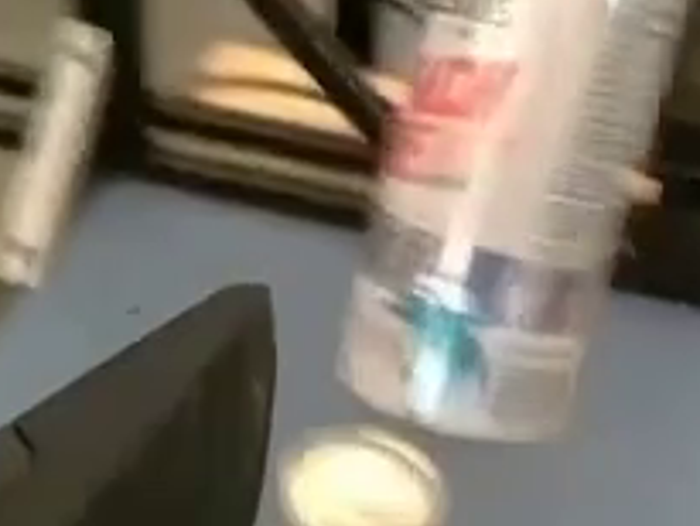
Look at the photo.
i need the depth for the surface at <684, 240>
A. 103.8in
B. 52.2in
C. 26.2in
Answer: C. 26.2in
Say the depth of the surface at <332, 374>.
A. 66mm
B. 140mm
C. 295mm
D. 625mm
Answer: D. 625mm
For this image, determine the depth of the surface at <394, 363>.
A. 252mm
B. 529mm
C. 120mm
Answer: A. 252mm
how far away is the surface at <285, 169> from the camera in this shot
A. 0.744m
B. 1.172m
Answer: A. 0.744m
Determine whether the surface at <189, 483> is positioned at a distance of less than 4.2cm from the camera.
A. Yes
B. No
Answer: B. No
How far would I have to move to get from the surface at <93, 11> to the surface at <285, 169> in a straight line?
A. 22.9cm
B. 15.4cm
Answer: B. 15.4cm
